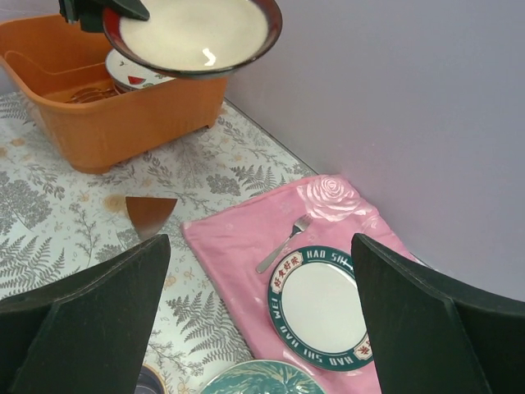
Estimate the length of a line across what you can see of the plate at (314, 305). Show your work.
Physical size ≈ 18.9 cm
Edges: (302, 248), (328, 369)
Size in pixels = sqrt((328 - 302)^2 + (369 - 248)^2) = 124 px
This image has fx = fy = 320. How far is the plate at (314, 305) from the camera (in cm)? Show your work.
Depth = focal length * physical size / size in pixels = 320 * 18.9 / 124 = 48.8 cm
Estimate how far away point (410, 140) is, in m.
0.55
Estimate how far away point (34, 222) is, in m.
0.51
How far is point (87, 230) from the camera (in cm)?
51.9
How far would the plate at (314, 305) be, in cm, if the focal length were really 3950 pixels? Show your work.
Depth = focal length * physical size / size in pixels = 3950 * 18.9 / 124 = 602.1 cm
